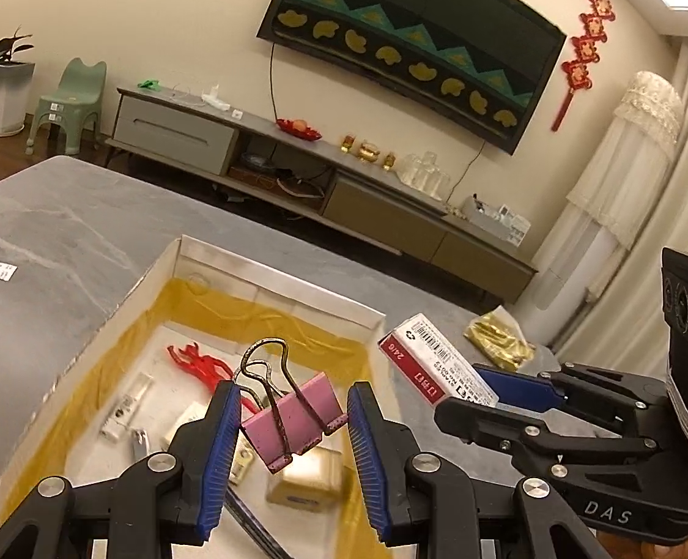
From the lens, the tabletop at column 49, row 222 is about 434 mm away.
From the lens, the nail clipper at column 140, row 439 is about 267 mm away.
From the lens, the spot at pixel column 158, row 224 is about 561 mm away.
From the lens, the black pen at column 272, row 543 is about 231 mm away.
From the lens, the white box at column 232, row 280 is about 356 mm away.
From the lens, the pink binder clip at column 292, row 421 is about 109 mm away.
